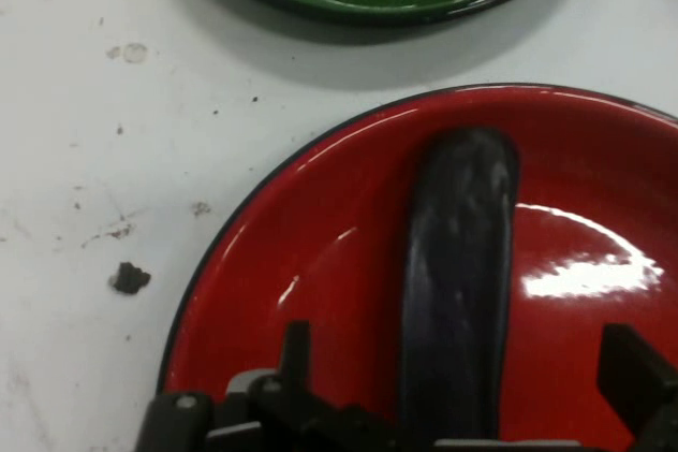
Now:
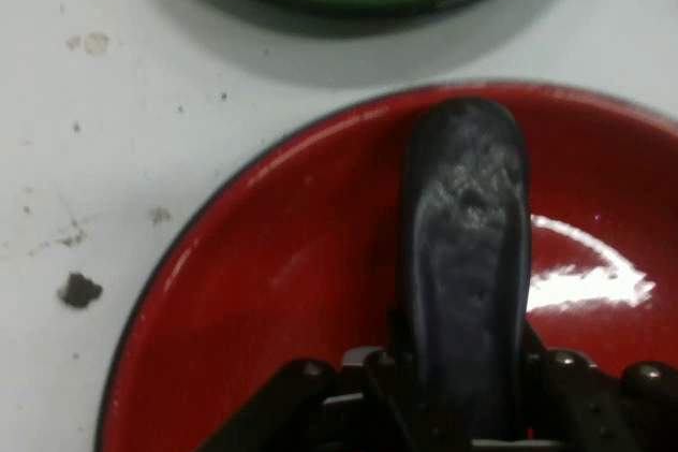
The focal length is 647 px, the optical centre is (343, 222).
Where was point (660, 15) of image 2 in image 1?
[658, 19]
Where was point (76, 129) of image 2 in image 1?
[119, 132]
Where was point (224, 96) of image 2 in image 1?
[255, 99]
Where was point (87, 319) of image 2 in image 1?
[137, 304]
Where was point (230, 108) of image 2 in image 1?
[261, 111]
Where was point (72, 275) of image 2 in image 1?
[122, 264]
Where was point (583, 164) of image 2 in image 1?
[590, 158]
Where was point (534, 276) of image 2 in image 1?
[550, 263]
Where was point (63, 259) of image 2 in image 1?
[113, 250]
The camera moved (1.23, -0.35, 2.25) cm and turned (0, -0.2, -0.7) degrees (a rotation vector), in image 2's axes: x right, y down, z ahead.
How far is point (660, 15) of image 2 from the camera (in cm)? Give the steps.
Same point in image 1: (658, 19)
Lens distortion: small
Without the rotation = (658, 19) rotated by (0, 0.2, 0.7) degrees = (663, 23)
Shift in y = 23 - 15 = 8 px, too small to triangulate
Depth ≈ 28.6 cm
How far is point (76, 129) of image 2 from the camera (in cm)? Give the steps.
Same point in image 1: (119, 132)
Lens distortion: small
Without the rotation = (119, 132) rotated by (0, 0.2, 0.7) degrees = (123, 129)
Shift in x = 123 - 76 = 47 px
Pixels from centre = 123 - 343 = -220 px
Depth = (focal length × move right - pixels from centre × move ahead) / shift = (647 × 1.23 - (-220) × 2.25) / 47 = (795.81 - (-495)) / 47 = 1290.81 / 47 = 27.5 cm
